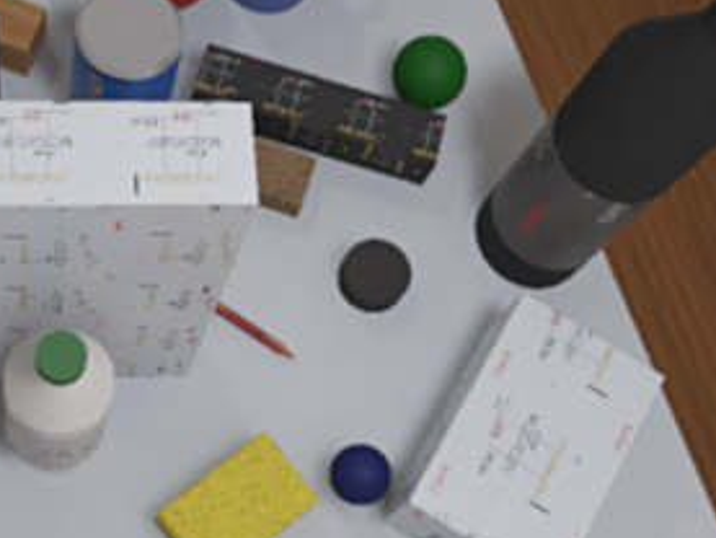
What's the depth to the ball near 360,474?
about 34.2 in
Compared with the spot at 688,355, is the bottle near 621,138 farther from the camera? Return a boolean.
false
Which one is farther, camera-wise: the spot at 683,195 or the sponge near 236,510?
the spot at 683,195
